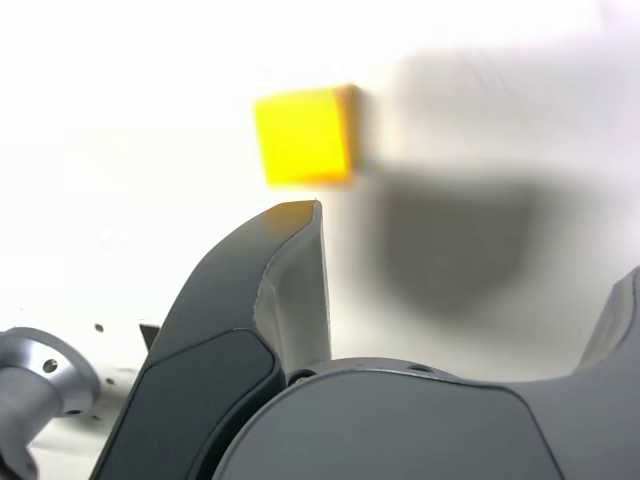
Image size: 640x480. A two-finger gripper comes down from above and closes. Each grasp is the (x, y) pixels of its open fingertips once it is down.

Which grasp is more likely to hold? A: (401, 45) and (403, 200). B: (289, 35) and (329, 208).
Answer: B

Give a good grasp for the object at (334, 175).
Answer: [[254, 173], [390, 83]]

